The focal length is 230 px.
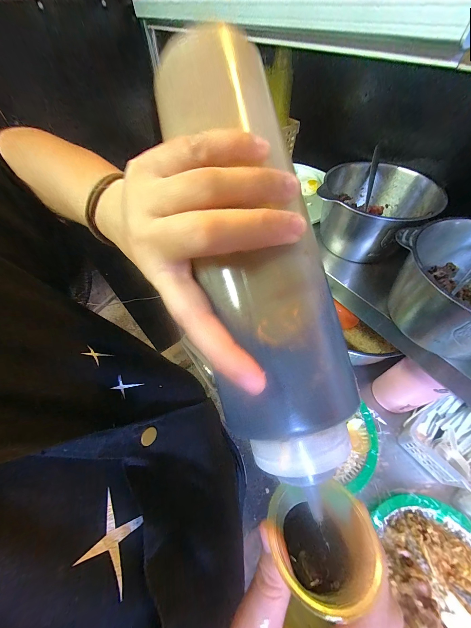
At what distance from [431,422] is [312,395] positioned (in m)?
0.578

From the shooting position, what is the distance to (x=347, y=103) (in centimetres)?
53.8

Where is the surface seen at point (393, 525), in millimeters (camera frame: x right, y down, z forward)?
(280, 375, 402)

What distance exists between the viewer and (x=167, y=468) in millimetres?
212

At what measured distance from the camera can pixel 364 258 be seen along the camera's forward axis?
38.0cm

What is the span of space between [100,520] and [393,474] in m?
0.539

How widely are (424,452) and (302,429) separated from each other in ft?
1.668

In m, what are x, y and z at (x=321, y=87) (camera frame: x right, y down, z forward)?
(0.190, -0.503, 0.505)

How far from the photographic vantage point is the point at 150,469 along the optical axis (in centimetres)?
20.0

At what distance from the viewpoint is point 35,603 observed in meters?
0.123

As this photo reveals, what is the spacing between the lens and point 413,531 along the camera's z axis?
0.388 metres

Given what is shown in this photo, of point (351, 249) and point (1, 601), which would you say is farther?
point (351, 249)

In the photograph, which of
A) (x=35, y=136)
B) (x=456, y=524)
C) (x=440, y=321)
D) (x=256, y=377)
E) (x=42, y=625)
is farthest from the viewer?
(x=456, y=524)

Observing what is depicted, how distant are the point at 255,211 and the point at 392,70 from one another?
66.4cm

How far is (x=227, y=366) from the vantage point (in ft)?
0.330

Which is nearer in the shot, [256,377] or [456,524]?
[256,377]

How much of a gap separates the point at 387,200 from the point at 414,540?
0.598 m

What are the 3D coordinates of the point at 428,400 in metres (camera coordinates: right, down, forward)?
(0.375, 0.167, 0.441)

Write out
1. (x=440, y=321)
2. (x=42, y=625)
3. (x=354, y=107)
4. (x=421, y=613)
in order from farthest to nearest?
(x=354, y=107)
(x=421, y=613)
(x=440, y=321)
(x=42, y=625)

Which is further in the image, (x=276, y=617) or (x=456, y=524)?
(x=456, y=524)

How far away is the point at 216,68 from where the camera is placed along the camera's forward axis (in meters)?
0.138

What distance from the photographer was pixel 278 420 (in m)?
0.105

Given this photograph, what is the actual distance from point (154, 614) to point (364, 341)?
0.589m
